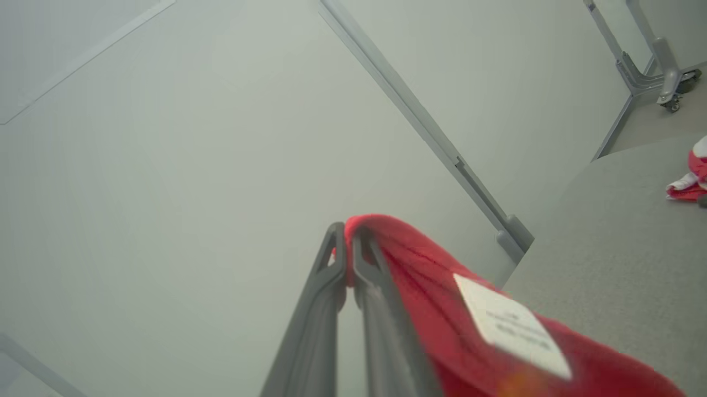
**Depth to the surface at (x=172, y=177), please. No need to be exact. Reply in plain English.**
Around 540 millimeters.

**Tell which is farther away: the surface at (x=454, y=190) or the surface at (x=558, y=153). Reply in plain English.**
The surface at (x=558, y=153) sits farther back.

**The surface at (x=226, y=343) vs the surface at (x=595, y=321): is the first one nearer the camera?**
No

